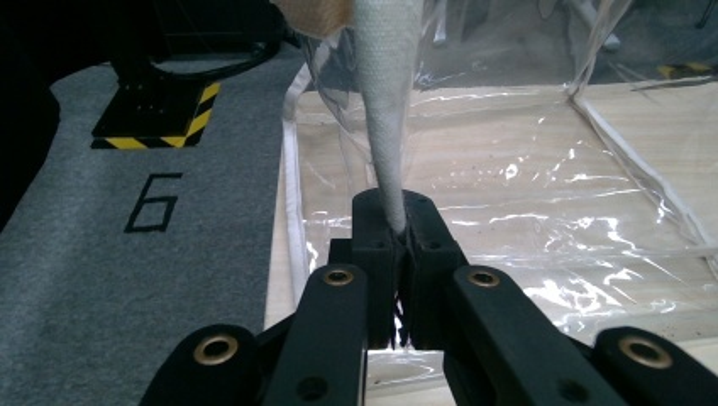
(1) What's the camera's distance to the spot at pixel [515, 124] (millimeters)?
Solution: Estimated at 296 millimeters.
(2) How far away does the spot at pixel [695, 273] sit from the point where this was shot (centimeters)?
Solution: The camera is 21.4 centimeters from the spot at pixel [695, 273].
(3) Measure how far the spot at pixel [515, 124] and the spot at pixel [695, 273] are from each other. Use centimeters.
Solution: Close to 15.1 centimeters.
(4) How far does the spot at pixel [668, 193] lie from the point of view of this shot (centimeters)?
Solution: Approximately 25.4 centimeters.
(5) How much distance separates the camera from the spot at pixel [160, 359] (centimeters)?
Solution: 77.0 centimeters.
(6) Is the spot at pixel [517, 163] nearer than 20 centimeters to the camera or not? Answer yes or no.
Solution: no
